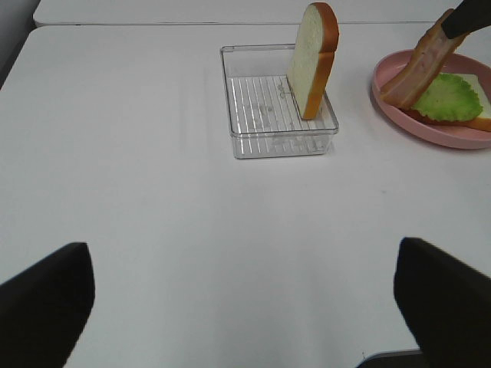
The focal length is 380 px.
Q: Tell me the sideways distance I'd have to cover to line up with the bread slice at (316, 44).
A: 0.094 meters to the right
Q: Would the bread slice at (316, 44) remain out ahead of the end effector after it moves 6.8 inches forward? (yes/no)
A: Yes
